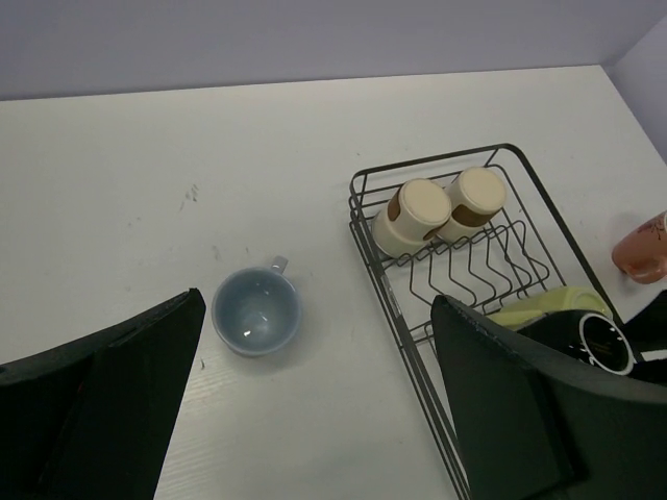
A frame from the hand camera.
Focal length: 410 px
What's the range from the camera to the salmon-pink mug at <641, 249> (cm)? 59.0 cm.
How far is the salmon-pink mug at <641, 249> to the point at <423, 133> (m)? 0.364 m.
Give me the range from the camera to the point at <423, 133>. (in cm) 65.5 cm.
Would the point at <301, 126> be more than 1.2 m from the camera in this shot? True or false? False.
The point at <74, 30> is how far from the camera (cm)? 46.0 cm.
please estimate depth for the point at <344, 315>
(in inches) 20.1 in.
